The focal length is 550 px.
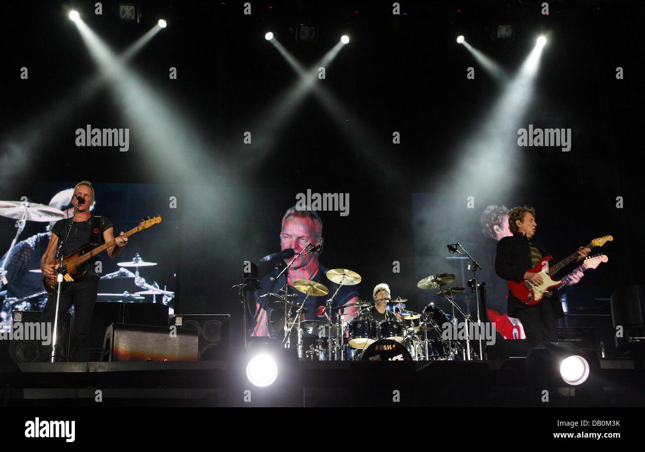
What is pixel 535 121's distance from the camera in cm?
866

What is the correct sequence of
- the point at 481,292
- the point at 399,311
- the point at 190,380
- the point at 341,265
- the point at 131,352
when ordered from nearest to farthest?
the point at 190,380
the point at 131,352
the point at 481,292
the point at 399,311
the point at 341,265

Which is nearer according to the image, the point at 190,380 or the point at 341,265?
the point at 190,380

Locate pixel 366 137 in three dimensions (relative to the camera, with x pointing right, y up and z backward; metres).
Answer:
(0.67, 1.35, -8.45)

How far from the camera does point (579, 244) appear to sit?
26.7 feet

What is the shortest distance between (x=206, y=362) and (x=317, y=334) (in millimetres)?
3295

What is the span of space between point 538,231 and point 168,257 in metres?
5.37

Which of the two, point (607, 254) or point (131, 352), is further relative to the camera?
point (607, 254)

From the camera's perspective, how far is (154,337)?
4.39m

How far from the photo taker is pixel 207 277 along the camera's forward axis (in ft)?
24.8

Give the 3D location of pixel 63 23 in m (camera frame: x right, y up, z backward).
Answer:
(-3.81, 2.98, -8.10)

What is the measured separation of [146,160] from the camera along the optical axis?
8047mm

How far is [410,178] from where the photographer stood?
8.36m

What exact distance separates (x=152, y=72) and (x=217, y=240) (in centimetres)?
281

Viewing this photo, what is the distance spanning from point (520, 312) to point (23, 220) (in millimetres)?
6423

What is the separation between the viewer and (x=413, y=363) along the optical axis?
3.10 meters

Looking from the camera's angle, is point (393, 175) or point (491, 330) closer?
point (491, 330)

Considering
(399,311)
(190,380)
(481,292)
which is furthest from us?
(399,311)

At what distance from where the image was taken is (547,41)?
8.71 m

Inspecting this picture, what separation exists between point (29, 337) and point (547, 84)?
8010 millimetres

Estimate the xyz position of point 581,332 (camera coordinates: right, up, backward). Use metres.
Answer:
(2.84, -1.17, -6.04)

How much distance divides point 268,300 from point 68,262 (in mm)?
2354

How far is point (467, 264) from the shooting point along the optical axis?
771cm
